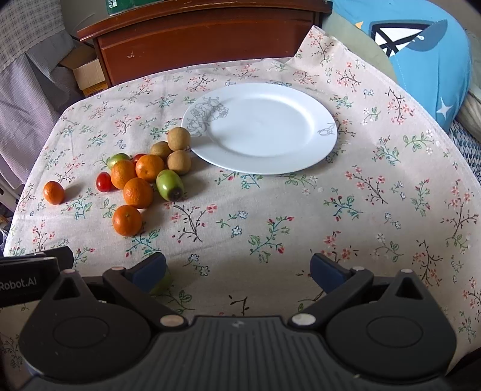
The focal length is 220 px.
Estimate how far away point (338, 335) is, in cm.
4.8
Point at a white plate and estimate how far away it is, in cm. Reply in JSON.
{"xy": [249, 128], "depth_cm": 28.5}
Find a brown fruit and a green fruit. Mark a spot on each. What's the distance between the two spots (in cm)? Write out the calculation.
Brown fruit: pixel (179, 162), depth ~ 23.2 cm
Green fruit: pixel (169, 183), depth ~ 21.2 cm
Gap in the image plane ~ 2.5 cm
Depth gap = 23.2 - 21.2 = 2.0 cm
Total distance = sqrt(gap in the image plane**2 + depth gap**2) = sqrt(2.5**2 + 2.0**2) = 3.2 cm
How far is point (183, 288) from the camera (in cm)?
17.5
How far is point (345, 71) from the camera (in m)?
0.301
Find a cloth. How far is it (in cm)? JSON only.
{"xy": [393, 200], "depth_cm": 21.7}
